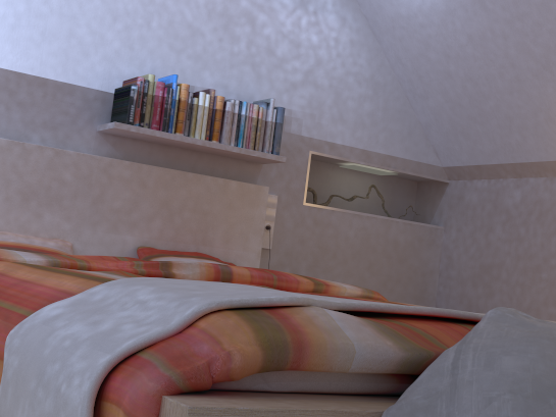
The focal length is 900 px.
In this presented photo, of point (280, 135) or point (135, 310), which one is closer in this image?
point (135, 310)

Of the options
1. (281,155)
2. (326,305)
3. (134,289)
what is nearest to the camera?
(326,305)

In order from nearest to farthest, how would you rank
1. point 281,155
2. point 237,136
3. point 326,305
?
point 326,305 < point 237,136 < point 281,155

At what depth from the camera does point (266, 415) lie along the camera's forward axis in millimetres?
1275

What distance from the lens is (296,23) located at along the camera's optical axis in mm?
4888

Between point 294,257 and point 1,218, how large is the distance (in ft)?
5.20

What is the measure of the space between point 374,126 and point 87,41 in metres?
1.71

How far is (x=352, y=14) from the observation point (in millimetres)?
5081

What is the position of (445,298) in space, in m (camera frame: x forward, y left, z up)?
(5.34, -1.00, -0.53)

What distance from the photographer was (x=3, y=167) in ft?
13.1

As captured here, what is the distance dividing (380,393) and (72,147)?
118 inches

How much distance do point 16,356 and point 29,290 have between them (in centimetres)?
45

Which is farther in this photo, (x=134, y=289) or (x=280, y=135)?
(x=280, y=135)

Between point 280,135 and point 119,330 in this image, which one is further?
point 280,135

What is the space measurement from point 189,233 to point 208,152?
1.42ft

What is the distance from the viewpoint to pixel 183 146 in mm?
4458

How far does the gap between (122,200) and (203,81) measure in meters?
0.77

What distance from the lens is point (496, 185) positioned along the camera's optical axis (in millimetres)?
5115

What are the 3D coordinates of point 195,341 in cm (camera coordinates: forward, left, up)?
(137, 12, -20)

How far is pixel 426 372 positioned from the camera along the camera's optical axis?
1.45 meters

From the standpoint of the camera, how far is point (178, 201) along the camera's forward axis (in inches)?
174

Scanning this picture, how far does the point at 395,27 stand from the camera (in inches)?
196

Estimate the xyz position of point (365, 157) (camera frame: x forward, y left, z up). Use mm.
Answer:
(5132, -499, 289)
